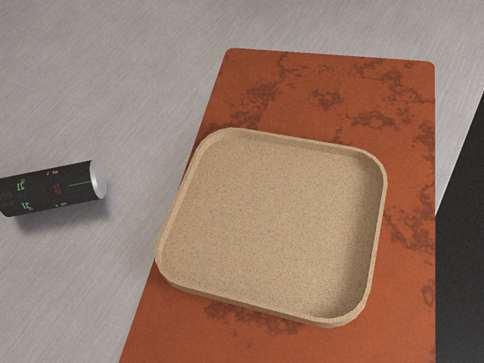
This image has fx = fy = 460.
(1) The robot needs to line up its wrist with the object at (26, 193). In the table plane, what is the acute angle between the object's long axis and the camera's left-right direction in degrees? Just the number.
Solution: 10
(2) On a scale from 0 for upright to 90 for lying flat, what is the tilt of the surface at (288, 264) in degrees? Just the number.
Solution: 90
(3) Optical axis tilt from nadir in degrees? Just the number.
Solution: 34
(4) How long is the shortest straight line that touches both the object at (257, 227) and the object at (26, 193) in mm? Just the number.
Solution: 97
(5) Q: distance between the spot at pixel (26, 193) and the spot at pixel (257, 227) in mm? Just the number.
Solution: 297
